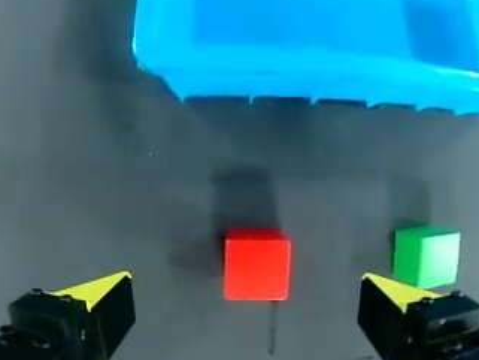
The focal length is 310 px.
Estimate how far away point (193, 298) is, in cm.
16.1
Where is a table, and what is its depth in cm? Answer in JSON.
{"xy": [52, 144], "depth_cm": 16.0}
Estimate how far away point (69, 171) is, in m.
0.160
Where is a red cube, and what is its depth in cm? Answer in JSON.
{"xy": [257, 263], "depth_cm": 13.6}
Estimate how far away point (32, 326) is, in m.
0.061
